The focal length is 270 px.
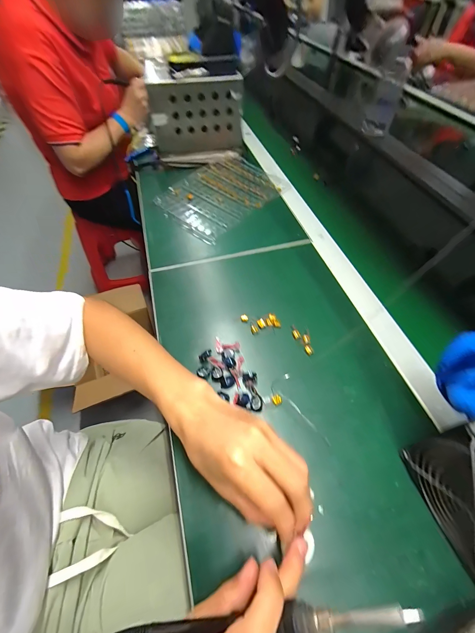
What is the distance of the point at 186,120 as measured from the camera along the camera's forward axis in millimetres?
636

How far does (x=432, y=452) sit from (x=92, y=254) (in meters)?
1.33

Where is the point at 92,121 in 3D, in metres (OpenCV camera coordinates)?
(-0.411, -0.555, 0.778)

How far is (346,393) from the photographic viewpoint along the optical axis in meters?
0.33

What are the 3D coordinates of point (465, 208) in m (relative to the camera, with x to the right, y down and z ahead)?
(0.760, -0.360, 0.914)

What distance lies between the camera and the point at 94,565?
1.134ft

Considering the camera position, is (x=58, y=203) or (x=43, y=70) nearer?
(x=43, y=70)

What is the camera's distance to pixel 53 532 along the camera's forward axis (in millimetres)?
347

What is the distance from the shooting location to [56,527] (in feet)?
1.16

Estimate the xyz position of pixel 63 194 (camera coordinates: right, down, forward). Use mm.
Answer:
(-620, -434, 976)

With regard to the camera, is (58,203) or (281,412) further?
(58,203)

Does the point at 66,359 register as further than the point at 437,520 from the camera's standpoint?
Yes

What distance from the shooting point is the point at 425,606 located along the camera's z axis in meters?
0.23

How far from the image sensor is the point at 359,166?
2.861 ft

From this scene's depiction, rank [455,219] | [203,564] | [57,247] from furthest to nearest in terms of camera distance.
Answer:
[57,247]
[455,219]
[203,564]

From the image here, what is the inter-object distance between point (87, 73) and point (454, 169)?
1.44 metres

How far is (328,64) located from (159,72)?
1.37m

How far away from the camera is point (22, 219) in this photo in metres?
1.08

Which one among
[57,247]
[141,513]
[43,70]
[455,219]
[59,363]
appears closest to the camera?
[59,363]

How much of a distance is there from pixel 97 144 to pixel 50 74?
16.3 centimetres

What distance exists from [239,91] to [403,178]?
58.8 cm

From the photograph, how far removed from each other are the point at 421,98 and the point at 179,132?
1028 millimetres

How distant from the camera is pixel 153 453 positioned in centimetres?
51.2
